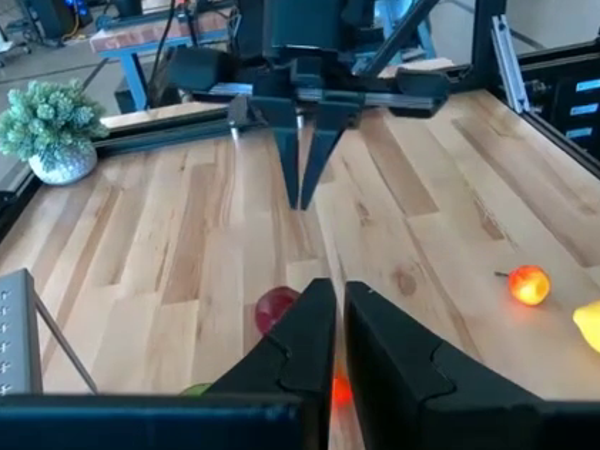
Question: When you look at this photo, can you tell me which of the two, point x=384, y=192 or point x=301, y=0, is positioned farther away from the camera that took it?
A. point x=301, y=0 B. point x=384, y=192
Answer: B. point x=384, y=192

Question: When you look at this photo, can you tell me which of the two, point x=378, y=288 or point x=260, y=111, is positioned farther away from the camera that took it?
A. point x=260, y=111 B. point x=378, y=288
Answer: B. point x=378, y=288

Question: When you look at this photo, can you tell me which of the two, point x=490, y=64 or point x=13, y=100, is positioned farther away from the camera that took it?
A. point x=490, y=64 B. point x=13, y=100
Answer: A. point x=490, y=64

Question: More than 2000 millimetres between the camera and point x=389, y=46?
A. Yes B. No
Answer: B. No

Question: How far is point x=13, y=100 away from point x=378, y=288?
A. 558 millimetres B. 291 millimetres
Answer: A. 558 millimetres

Question: If I drew a straight line from point x=301, y=0 to point x=389, y=46, how long would it be?
A. 809 millimetres B. 510 millimetres C. 1282 millimetres D. 322 millimetres
Answer: B. 510 millimetres

Question: How much distance lies between point x=260, y=111 and point x=490, y=64, point to point?
A. 1204 millimetres B. 561 millimetres
Answer: B. 561 millimetres

